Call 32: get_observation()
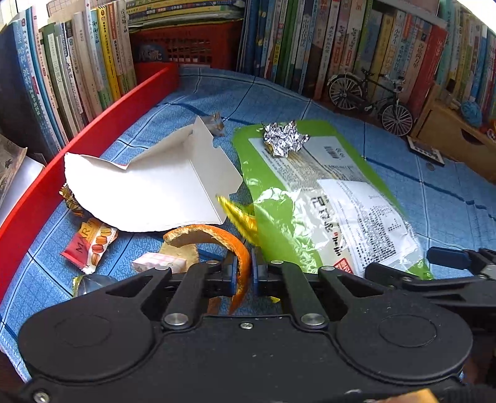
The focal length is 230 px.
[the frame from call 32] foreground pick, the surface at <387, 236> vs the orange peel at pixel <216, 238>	the orange peel at pixel <216, 238>
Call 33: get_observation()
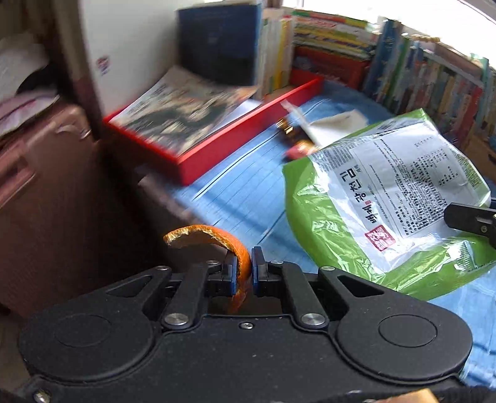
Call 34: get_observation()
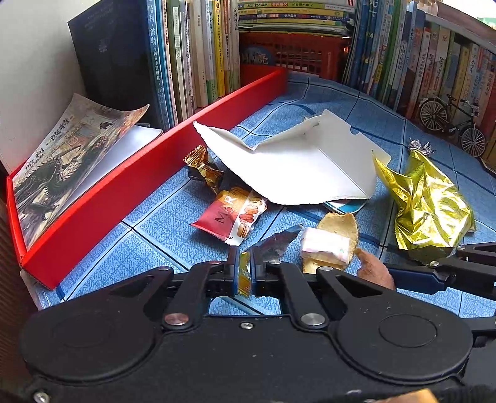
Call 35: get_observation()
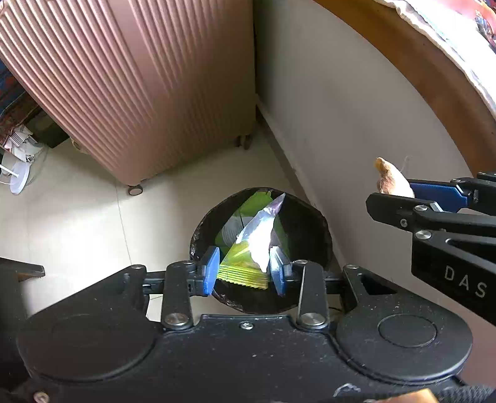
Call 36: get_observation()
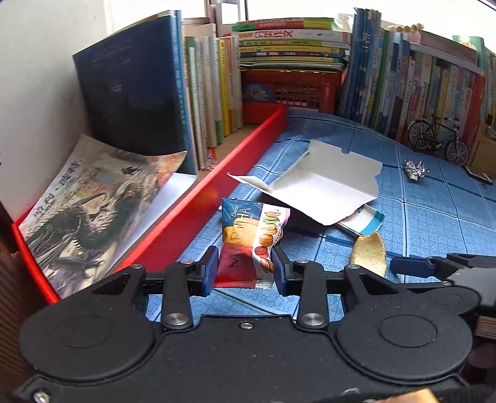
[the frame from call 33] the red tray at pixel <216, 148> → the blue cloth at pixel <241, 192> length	3.1 inches
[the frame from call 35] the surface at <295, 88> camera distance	19.2 inches
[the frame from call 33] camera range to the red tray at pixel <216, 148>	13.6 inches
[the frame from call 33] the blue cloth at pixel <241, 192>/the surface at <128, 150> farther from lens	the surface at <128, 150>
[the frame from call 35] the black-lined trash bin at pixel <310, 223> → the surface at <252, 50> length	17.1 inches
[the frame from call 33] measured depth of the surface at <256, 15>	13.1 inches
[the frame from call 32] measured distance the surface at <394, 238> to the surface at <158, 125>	13.4 inches
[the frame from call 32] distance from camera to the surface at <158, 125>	12.7 inches
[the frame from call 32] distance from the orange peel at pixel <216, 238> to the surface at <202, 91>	12.7 inches
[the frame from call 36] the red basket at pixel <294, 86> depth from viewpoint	17.3 inches
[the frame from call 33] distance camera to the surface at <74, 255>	18.6 inches
